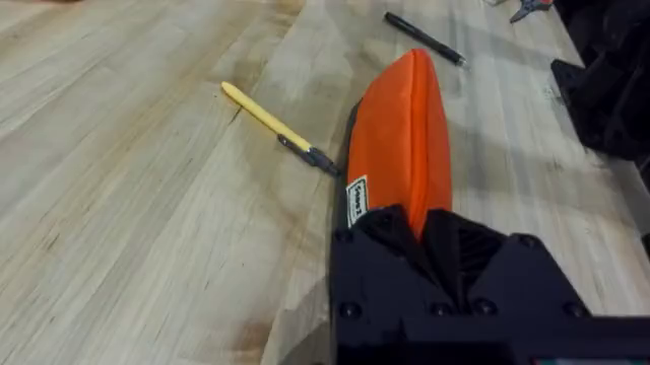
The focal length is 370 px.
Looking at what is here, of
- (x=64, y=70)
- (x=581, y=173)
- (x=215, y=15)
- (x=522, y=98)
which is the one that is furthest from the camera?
(x=522, y=98)

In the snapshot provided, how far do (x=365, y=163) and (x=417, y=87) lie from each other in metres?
0.06

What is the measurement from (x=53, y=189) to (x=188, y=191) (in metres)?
0.09

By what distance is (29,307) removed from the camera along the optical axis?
0.20 m

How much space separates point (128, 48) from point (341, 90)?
0.717ft

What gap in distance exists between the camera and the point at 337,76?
1.369ft

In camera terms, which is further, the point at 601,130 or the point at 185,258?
the point at 601,130

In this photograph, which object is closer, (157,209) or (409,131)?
(409,131)

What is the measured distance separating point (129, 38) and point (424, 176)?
1.107 feet

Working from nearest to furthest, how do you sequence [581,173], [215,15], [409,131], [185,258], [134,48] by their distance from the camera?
[409,131]
[185,258]
[134,48]
[581,173]
[215,15]

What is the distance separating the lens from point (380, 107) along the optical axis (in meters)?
0.25

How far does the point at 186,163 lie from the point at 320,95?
6.38 inches

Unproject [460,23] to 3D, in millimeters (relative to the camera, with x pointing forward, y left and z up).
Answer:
(596, -223, 262)

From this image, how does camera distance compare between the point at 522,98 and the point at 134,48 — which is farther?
the point at 522,98

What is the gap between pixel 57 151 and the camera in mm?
272

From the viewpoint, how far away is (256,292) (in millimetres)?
239

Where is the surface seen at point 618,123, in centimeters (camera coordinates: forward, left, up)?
(43.7, -35.0, 7.5)

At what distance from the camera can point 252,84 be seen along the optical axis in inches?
14.73

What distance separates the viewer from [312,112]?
14.47 inches

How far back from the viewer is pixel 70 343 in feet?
0.65

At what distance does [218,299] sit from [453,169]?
0.818 feet

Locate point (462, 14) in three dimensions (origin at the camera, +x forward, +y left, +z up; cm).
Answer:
(62.0, -23.6, 28.8)

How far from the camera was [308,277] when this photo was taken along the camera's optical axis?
25.4 centimetres
